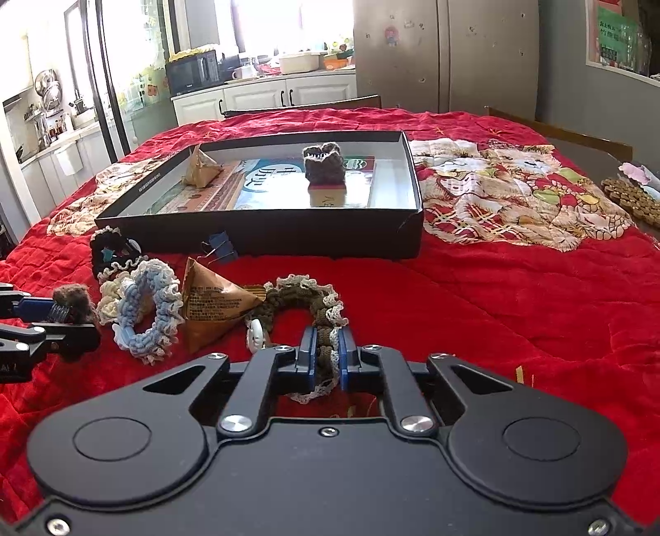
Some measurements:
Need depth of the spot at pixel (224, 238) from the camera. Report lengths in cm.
23.5 cm

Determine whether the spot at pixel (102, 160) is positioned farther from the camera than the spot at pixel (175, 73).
Yes

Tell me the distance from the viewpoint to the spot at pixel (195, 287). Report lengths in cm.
16.4 cm

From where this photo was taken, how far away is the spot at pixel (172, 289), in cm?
15.9 cm

